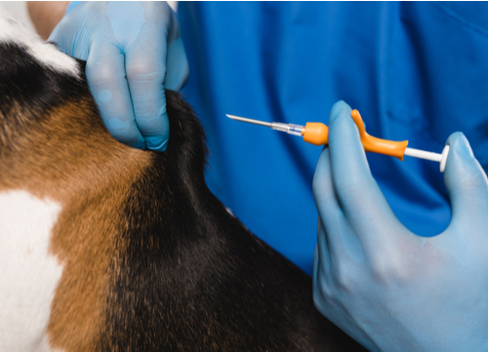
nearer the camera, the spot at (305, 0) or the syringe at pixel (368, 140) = syringe at pixel (368, 140)
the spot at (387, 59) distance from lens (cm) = 31
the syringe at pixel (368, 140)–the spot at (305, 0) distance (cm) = 14
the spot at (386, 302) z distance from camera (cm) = 22
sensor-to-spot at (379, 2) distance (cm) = 30
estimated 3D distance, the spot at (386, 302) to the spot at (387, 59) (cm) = 18
